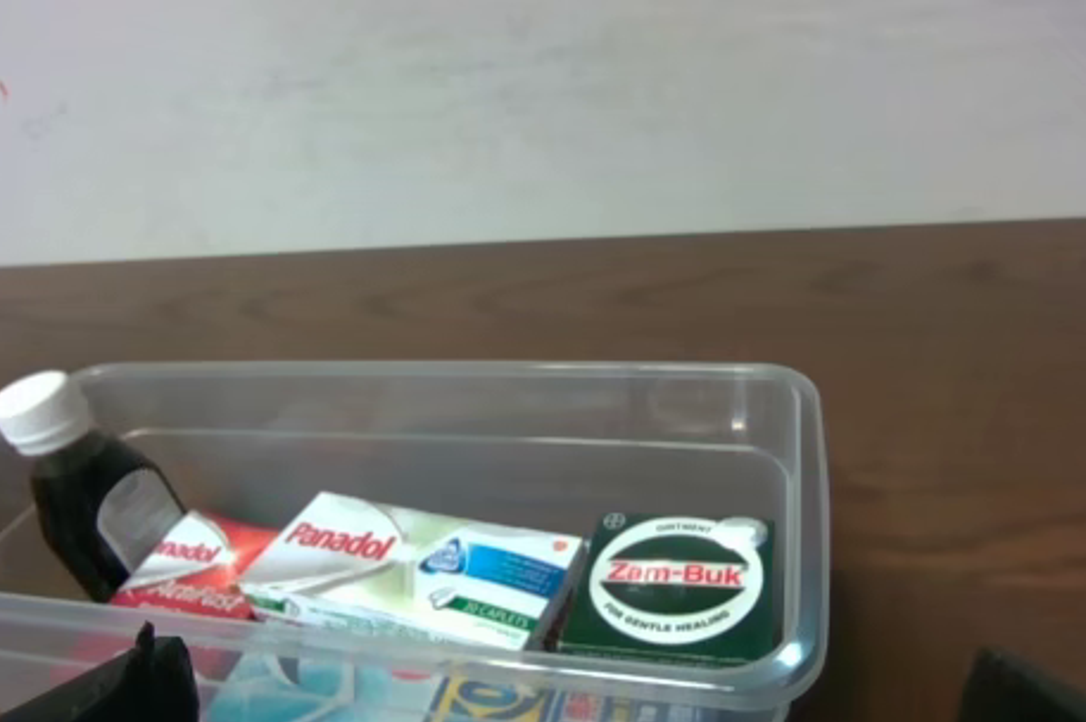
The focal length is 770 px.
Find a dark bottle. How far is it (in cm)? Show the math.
Pixel: (103, 497)
Edges: (8, 388), (143, 557)
Span in pixels = sqrt((143 - 8)^2 + (557 - 388)^2) = 216 px
True span: about 8.4 cm
Distance from the camera = focal length * true span / span in pixels = 770 * 8.4 / 216 = 29.9 cm
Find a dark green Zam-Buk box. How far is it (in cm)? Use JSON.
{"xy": [673, 604], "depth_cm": 24.1}
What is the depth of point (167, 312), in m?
0.622
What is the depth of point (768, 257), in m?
0.552
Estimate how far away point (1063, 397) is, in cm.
38.1
